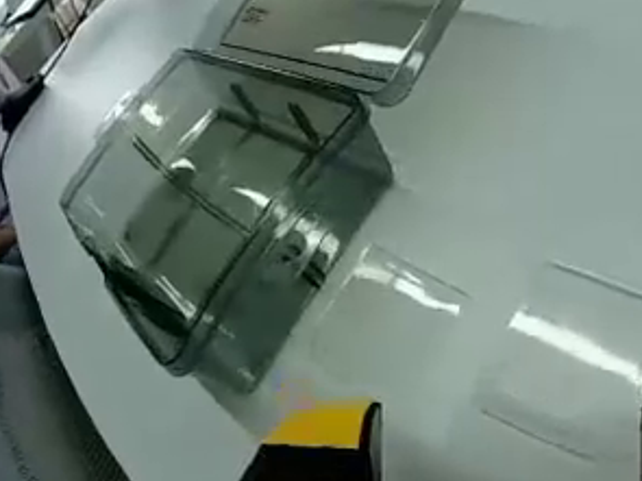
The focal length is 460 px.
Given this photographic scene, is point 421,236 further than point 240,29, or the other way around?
point 240,29

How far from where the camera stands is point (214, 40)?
0.855 ft

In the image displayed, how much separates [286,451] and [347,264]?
108 mm

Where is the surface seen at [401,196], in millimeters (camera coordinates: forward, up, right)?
(190, 18, 34)

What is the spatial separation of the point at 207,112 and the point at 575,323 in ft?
0.801

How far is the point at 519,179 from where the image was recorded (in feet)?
0.551

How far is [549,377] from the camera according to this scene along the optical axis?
13.0cm

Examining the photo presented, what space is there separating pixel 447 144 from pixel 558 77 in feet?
0.209

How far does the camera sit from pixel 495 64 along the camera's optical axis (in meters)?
0.204

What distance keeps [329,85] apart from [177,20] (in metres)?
0.345

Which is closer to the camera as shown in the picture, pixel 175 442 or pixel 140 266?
pixel 175 442

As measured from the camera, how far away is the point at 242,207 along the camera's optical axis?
229 mm

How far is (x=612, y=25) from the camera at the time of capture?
0.184 meters

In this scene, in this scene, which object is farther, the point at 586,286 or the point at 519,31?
the point at 519,31

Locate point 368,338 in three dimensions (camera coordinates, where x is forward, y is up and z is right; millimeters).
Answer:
(167, -36, 16)

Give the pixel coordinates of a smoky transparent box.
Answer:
[225,203]

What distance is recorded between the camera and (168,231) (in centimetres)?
25.0

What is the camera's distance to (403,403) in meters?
0.150
